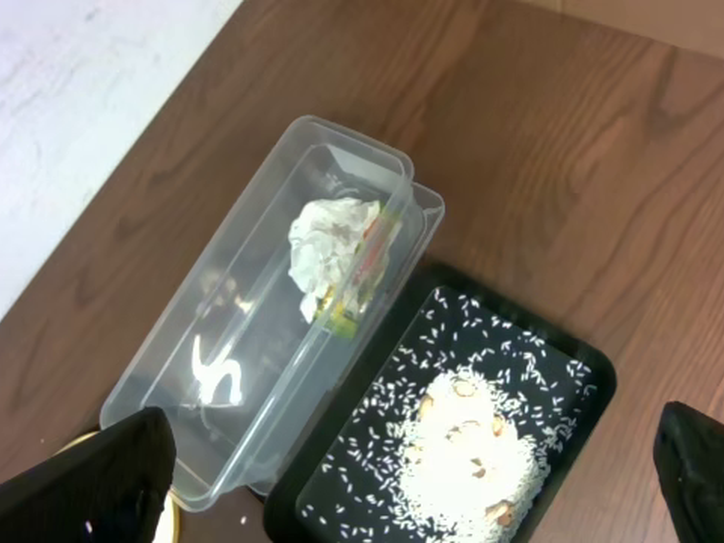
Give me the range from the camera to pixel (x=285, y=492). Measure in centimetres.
43.9 centimetres
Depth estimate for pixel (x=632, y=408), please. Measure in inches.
14.5 inches
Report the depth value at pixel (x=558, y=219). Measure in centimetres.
43.6 centimetres
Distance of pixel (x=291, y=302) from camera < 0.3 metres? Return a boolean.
false
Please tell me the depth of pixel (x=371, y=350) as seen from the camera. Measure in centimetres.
45.5 centimetres
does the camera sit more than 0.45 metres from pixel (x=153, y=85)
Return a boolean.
true
